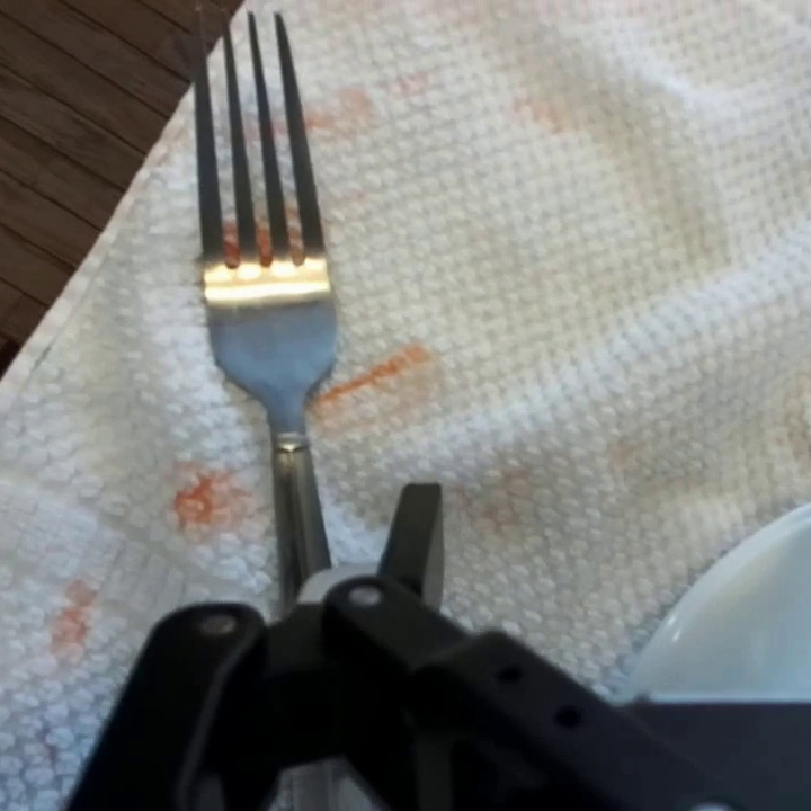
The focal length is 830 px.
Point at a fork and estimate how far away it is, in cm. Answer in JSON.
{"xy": [268, 296], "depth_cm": 18.2}
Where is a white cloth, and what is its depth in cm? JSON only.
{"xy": [745, 283], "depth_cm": 20.8}
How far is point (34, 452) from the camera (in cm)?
16.9
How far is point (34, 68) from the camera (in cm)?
107.1
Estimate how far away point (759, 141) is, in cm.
21.6
